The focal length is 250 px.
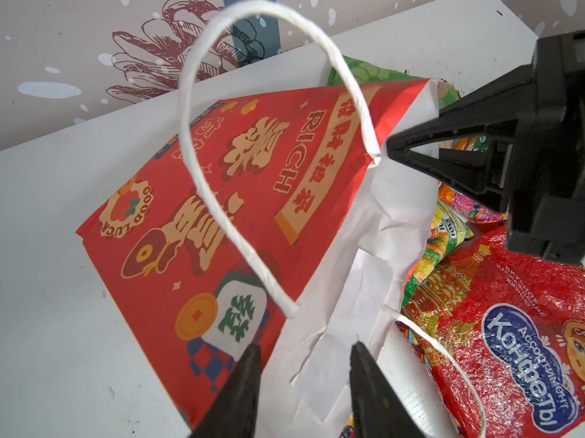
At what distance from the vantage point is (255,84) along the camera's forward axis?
442 mm

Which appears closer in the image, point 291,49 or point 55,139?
point 55,139

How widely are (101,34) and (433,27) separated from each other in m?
0.592

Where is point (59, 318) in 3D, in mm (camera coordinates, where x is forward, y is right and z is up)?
(324, -288, -115)

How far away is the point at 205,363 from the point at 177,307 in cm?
4.4

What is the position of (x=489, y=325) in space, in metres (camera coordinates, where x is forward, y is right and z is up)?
(0.269, 0.221, -0.112)

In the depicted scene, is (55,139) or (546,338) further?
(55,139)

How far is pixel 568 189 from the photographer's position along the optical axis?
97 mm

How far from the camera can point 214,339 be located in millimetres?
138

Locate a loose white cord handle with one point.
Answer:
(445, 353)

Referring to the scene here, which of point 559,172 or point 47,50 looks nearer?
point 559,172

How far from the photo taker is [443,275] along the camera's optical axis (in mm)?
305

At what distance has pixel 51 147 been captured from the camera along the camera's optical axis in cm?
39.7

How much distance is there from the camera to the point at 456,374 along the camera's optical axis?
0.263 meters

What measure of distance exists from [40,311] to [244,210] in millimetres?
341

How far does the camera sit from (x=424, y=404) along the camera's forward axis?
0.961 ft

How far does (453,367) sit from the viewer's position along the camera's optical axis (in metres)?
0.265

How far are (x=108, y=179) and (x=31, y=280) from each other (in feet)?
0.495
